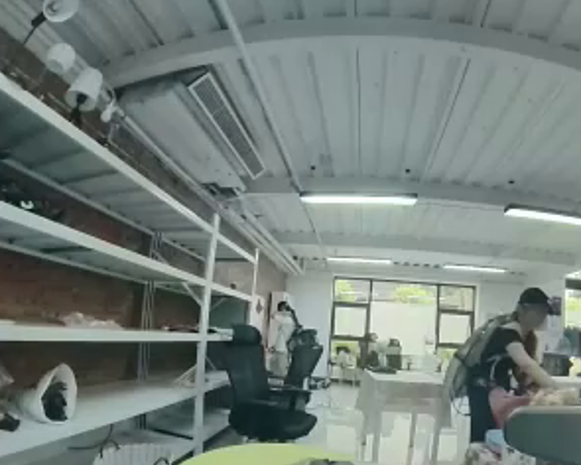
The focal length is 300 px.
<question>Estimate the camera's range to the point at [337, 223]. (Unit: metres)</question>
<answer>4.979</answer>
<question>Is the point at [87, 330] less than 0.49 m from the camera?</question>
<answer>nope</answer>
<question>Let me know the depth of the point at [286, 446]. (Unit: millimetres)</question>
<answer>793</answer>
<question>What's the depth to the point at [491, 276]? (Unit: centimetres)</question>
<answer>509.3</answer>
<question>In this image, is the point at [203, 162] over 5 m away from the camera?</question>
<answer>nope</answer>
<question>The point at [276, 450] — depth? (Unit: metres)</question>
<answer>0.759</answer>
